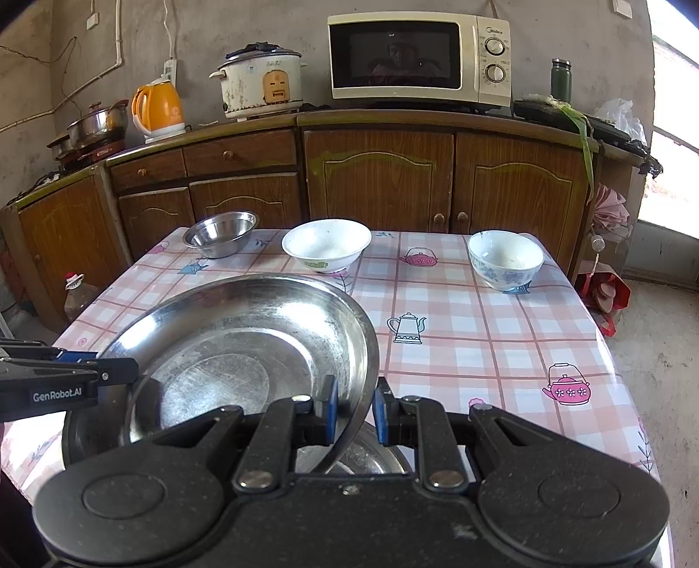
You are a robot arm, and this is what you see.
The extra depth of point (352, 215) over the table at (472, 332) is 432 mm.
Along the optical axis, point (300, 104) is offset behind point (527, 104) by 234 mm.
Taking depth into account, the table at (472, 332) and point (503, 189) are 495 mm apart.
The distance from the camera to point (503, 189) comes out to 727 mm.
As for point (459, 86) and point (510, 256), the farther away is point (459, 86).
Point (442, 383) appears at a camera distance of 364 mm.
